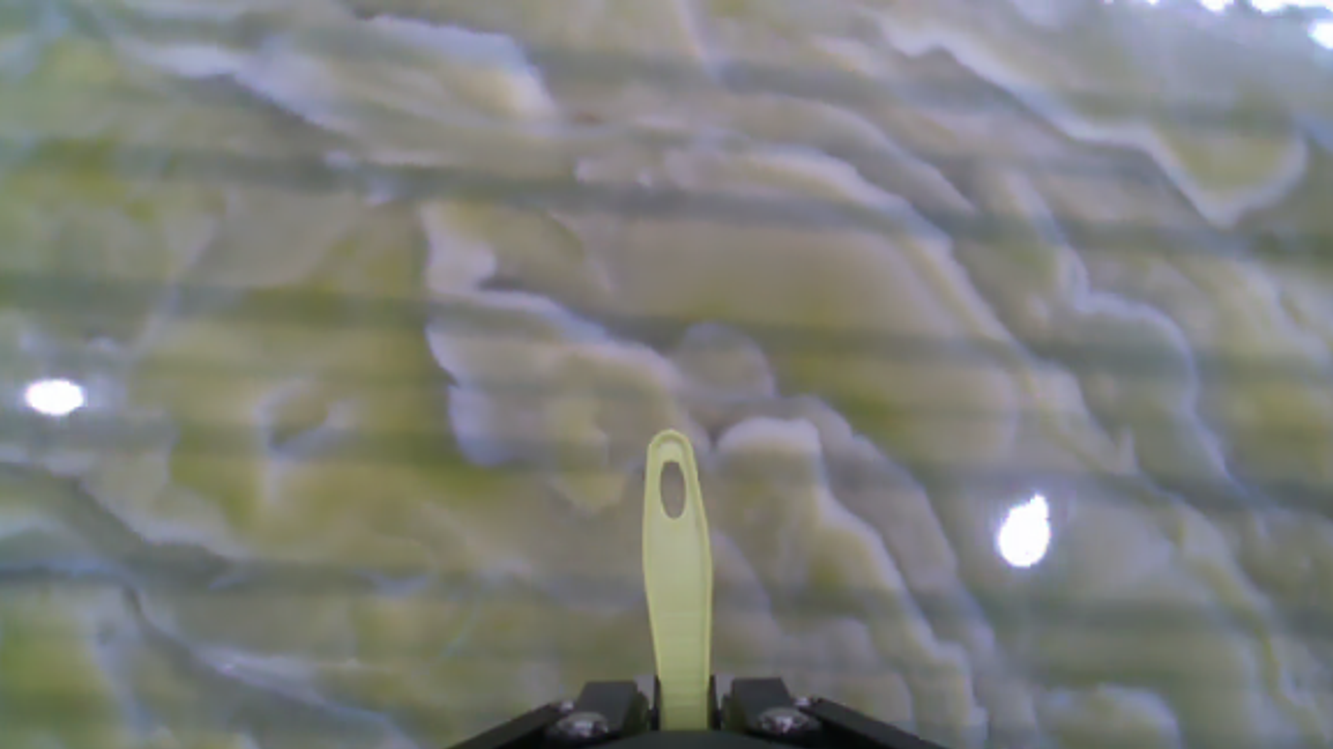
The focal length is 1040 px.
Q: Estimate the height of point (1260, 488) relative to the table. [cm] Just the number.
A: 0.0
